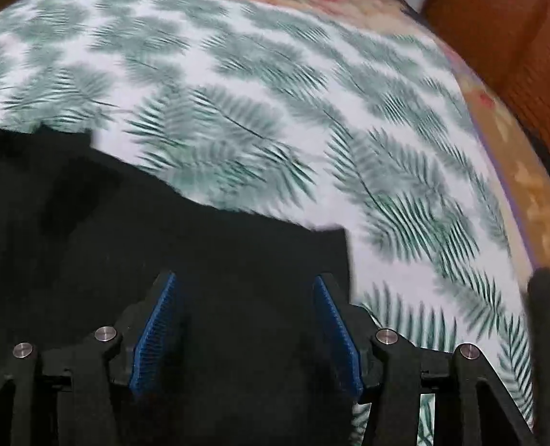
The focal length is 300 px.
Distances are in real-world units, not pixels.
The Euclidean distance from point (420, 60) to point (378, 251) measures 19.9 inches.
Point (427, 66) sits 19.3 inches from the camera.
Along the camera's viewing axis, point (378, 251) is 9.4 inches out.
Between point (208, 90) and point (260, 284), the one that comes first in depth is point (260, 284).
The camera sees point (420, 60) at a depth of 19.9 inches.
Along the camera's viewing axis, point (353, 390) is 2.7 inches out.
